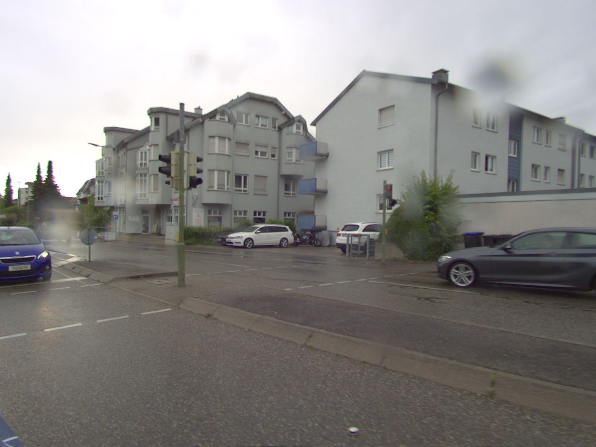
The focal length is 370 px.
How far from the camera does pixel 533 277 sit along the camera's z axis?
8027mm

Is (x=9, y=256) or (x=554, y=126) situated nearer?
(x=9, y=256)

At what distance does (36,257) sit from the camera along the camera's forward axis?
917cm

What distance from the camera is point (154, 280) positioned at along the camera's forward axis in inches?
378

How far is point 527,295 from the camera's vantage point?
8.18 m

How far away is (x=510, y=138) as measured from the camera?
25909 mm

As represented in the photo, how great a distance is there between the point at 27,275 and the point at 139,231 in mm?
30950

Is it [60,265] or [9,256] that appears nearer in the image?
[9,256]

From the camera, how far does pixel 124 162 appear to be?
130 ft

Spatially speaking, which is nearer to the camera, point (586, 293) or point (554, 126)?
point (586, 293)

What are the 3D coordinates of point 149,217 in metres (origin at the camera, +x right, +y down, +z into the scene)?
(-15.98, -0.64, 39.02)

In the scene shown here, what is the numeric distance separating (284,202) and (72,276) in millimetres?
26467

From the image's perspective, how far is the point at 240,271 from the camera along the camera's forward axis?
1208 centimetres

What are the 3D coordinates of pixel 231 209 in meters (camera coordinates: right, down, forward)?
(-5.96, -1.18, 32.98)

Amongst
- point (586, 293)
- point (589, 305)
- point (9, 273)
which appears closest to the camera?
point (589, 305)

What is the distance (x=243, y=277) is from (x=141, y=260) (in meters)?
7.51

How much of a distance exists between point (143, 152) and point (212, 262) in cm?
2556

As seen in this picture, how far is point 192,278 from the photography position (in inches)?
394

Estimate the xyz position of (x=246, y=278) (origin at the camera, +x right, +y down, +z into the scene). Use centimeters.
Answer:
(-145, 149, 1027)

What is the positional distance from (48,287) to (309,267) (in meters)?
8.14

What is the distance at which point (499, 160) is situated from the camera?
81.4 feet

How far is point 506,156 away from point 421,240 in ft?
46.6

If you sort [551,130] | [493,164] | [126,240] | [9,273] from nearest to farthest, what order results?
[9,273] < [493,164] < [551,130] < [126,240]
